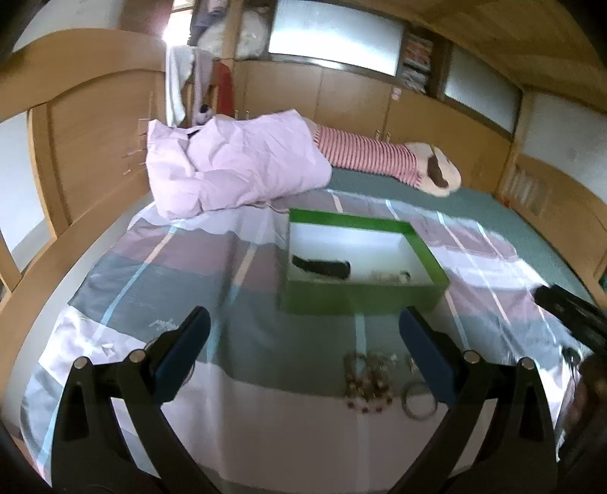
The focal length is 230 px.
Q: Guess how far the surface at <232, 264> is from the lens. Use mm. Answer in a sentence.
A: The z-distance from the camera to the surface at <232, 264> is 401 mm.
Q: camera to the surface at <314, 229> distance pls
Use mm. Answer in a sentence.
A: As far as I can tell, the surface at <314, 229> is 488 mm from the camera.
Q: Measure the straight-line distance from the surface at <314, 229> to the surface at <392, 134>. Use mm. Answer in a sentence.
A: The surface at <314, 229> and the surface at <392, 134> are 984 mm apart.
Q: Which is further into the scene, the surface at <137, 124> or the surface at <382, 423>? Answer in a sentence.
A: Of the surface at <137, 124> and the surface at <382, 423>, the one with the larger depth is the surface at <137, 124>.
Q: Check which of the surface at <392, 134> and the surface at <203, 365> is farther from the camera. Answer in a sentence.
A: Measured from the camera, the farther of the surface at <392, 134> and the surface at <203, 365> is the surface at <392, 134>.
